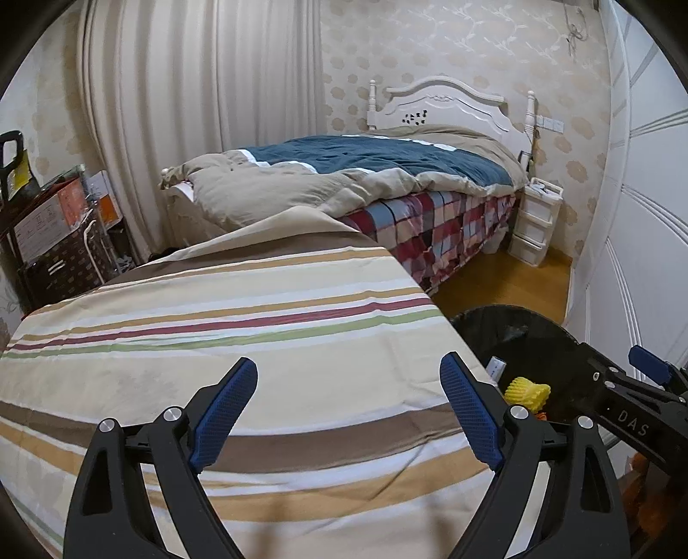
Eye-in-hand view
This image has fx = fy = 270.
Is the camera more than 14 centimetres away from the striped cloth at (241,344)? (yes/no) yes
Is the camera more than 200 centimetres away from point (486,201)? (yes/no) no
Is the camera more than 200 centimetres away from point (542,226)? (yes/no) no
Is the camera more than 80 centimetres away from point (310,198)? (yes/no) no
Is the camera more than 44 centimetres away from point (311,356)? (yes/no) no
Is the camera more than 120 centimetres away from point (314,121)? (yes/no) yes
